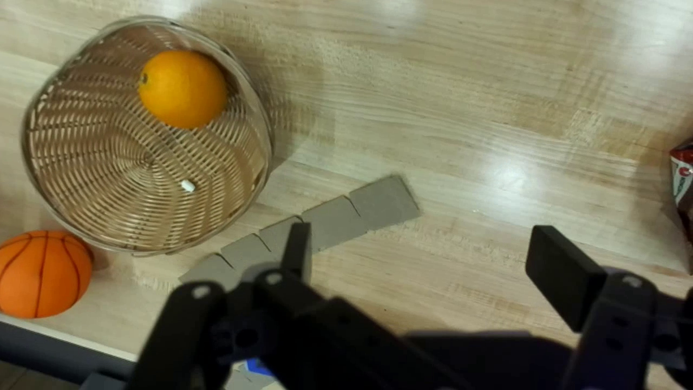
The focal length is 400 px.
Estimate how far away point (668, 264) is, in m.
0.33
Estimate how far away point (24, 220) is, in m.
0.43
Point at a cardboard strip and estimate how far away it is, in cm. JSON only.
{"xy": [338, 222], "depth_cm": 36.0}
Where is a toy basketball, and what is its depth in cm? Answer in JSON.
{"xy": [43, 274], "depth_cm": 36.6}
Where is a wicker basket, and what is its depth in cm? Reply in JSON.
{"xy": [130, 203], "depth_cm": 36.7}
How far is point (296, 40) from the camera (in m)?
0.29
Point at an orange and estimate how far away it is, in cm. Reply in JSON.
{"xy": [183, 89], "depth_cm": 26.1}
